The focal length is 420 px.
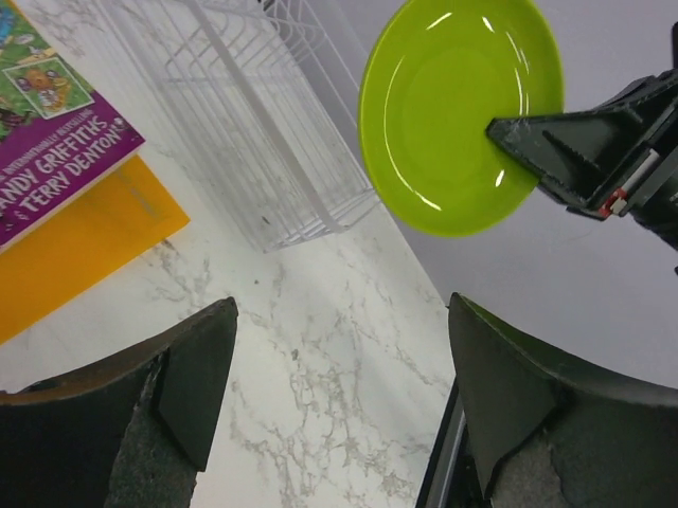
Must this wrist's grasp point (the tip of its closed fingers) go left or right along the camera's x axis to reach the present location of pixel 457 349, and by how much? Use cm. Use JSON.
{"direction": "right", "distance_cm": 3.8}

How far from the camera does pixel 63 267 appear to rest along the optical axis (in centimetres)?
28.5

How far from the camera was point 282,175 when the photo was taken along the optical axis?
52.1cm

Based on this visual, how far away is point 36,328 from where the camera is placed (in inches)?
10.27

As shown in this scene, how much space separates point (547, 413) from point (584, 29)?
65.1 centimetres

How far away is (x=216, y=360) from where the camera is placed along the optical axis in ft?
0.412

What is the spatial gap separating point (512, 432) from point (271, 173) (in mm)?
454

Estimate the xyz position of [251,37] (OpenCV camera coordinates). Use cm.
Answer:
(-13.5, -31.6, 59.6)

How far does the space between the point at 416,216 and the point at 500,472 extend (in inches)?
7.27

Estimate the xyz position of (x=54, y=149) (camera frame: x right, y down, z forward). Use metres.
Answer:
(-0.197, -0.072, 0.278)

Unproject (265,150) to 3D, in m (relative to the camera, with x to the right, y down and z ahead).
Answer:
(-0.099, -0.130, 0.514)

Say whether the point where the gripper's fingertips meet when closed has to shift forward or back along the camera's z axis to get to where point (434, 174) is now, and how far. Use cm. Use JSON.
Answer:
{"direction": "forward", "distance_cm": 12.4}

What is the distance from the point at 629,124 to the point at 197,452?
0.301 meters

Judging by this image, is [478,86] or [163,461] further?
[478,86]

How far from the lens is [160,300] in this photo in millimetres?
333

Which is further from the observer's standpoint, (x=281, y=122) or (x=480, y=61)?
(x=281, y=122)

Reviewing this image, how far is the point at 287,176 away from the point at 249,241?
0.430 feet

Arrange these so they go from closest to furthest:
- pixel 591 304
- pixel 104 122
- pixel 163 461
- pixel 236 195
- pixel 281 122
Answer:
pixel 163 461 → pixel 104 122 → pixel 236 195 → pixel 281 122 → pixel 591 304

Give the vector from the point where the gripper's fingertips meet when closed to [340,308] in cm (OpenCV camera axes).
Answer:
(-0.4, 4.5, 35.4)

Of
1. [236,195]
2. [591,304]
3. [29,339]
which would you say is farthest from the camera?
[591,304]

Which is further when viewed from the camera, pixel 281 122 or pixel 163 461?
pixel 281 122

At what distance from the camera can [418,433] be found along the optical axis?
523 mm

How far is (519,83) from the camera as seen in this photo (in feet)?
0.882

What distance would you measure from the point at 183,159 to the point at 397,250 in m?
0.375

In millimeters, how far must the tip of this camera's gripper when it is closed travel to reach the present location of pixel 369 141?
129

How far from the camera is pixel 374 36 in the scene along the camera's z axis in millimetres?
668

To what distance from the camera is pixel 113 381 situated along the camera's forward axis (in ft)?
0.249
